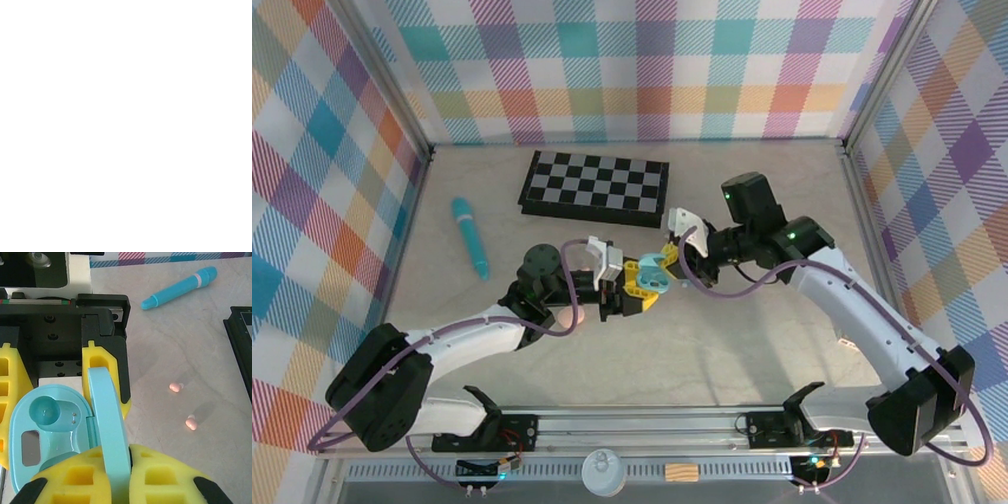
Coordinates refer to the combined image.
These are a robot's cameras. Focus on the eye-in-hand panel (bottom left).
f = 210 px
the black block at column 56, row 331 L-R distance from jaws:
4.0 cm left
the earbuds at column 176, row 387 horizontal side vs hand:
right
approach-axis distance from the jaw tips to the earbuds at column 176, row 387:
27.8 cm
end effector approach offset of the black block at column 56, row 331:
6.2 cm
